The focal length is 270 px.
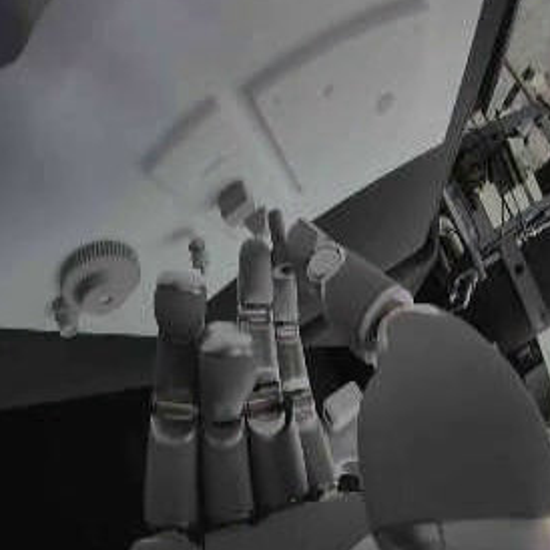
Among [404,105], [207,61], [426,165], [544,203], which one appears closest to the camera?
[207,61]

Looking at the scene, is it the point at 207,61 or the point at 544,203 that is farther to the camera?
the point at 544,203

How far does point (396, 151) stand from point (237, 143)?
163 mm

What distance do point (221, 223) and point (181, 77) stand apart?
0.117 meters

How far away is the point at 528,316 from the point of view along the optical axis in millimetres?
728

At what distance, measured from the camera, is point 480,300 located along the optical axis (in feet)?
2.984

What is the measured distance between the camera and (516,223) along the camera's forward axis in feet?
2.538

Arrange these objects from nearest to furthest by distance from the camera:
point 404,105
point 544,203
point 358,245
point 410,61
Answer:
point 410,61 < point 404,105 < point 358,245 < point 544,203

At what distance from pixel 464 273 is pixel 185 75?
1218 mm

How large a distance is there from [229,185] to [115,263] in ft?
0.307

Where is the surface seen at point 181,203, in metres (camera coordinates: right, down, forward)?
(-0.067, -0.041, 0.191)

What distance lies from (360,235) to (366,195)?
10.2 centimetres

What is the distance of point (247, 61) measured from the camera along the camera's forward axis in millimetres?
130

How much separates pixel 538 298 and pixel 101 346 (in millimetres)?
1295

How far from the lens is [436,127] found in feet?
0.754

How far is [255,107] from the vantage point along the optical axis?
156mm

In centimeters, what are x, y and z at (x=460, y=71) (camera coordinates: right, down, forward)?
(14.2, -14.7, 17.1)

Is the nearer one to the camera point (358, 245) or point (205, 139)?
point (205, 139)

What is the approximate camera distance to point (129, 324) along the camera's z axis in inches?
10.94

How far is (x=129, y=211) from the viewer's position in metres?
0.172

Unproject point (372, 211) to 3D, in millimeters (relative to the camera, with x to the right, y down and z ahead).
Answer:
(127, -71, 344)

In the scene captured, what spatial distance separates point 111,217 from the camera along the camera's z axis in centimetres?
16.7

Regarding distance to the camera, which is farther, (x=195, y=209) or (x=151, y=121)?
(x=195, y=209)
